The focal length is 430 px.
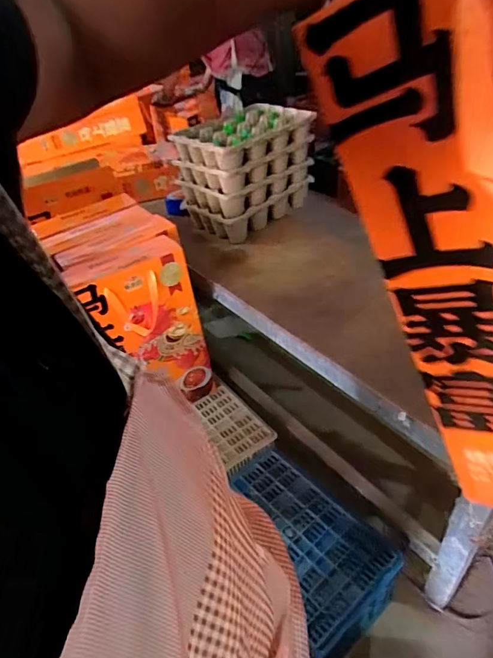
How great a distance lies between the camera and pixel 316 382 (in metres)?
1.805

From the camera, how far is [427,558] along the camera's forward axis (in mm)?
1022

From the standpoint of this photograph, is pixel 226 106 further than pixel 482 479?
Yes

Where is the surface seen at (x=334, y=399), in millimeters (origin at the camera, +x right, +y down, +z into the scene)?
(369, 296, 1782)

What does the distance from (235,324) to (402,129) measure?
6.232ft

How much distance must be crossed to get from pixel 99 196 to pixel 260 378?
92.5cm

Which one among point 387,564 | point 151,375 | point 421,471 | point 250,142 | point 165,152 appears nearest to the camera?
point 151,375

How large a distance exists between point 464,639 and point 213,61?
2.509 meters

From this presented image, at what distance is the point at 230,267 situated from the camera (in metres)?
1.383

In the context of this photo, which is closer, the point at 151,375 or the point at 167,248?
the point at 151,375

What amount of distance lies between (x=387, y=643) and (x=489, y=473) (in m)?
0.926

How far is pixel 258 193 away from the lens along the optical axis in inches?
57.89

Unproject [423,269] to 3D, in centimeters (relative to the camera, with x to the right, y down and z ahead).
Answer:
(13.9, -4.5, 34.3)

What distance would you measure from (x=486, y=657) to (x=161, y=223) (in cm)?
145.0

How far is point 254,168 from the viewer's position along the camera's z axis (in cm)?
139.8

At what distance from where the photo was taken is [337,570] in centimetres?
97.2

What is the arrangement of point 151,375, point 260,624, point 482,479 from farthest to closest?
point 482,479, point 260,624, point 151,375

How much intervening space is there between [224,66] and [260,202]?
1.122 m

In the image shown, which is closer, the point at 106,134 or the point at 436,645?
the point at 436,645

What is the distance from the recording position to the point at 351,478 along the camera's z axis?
1.186 meters

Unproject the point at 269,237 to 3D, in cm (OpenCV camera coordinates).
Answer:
(8.1, -30.6, 151.9)

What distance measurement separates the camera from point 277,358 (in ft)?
6.140

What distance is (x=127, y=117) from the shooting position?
2.208 metres
